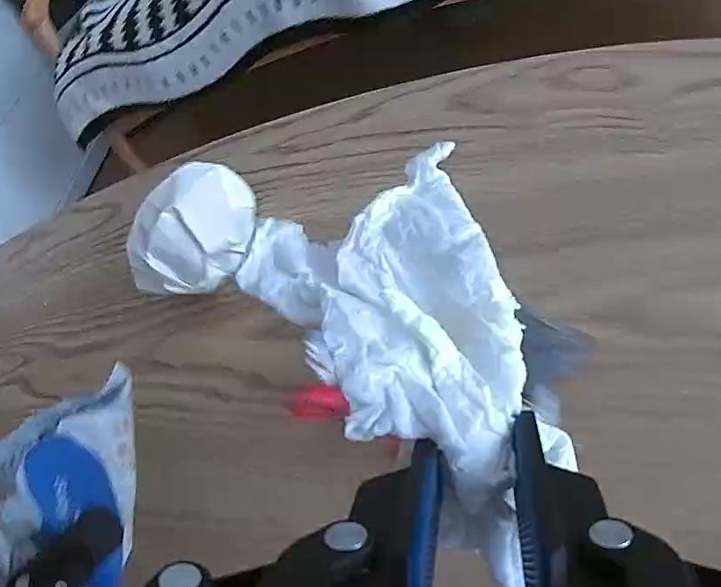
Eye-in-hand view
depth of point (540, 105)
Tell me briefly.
Roughly 30 centimeters from the viewpoint.
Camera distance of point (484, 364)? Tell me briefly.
Depth: 12 centimeters.
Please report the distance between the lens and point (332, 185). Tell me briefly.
Looks like 34 centimeters.
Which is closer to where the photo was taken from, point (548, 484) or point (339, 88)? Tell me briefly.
I'd say point (548, 484).
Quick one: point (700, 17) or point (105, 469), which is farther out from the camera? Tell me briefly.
Point (700, 17) is farther.
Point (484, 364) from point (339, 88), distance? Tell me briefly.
Straight line: 120 centimeters.
